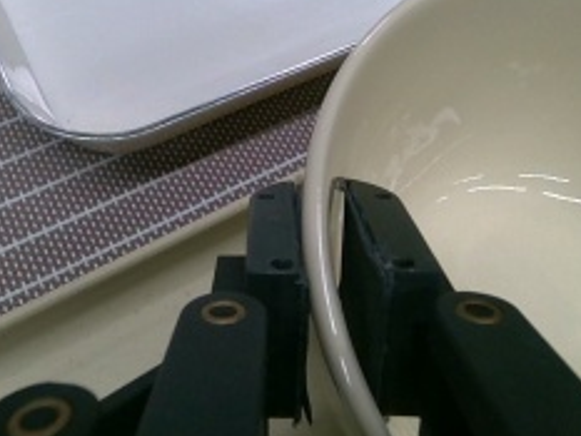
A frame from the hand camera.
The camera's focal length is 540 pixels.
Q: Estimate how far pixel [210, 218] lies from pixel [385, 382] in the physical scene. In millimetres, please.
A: about 73 mm
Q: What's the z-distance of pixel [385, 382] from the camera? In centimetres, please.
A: about 7.4 cm
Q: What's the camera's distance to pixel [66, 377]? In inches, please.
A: about 4.9 in
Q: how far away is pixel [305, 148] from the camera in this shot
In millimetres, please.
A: about 160 mm
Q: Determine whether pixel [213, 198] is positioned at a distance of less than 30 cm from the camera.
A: yes
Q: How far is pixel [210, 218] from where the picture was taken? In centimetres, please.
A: about 13.5 cm
